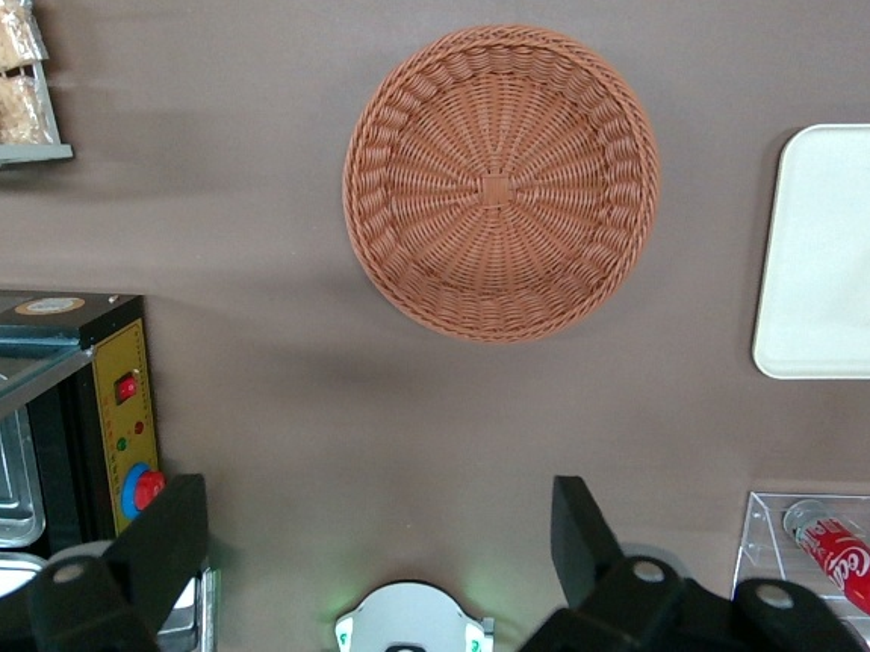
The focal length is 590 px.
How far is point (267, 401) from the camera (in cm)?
67.4
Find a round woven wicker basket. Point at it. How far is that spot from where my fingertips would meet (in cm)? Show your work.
Where the fingertips would meet: at (384, 484), depth ≈ 16.3 cm
Round woven wicker basket: at (503, 174), depth ≈ 58.4 cm
Forward = object depth − fingertip depth = 58.4 − 16.3 = 42.1 cm
Right of the fingertips ≈ 8.7 cm
Down from the fingertips ≈ -17.4 cm
Total distance = √(forward² + right² + down²) = √(42.1² + 8.7² + (-17.4)²) = 46.4 cm
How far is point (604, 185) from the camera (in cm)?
58.0
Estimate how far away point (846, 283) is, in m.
0.61
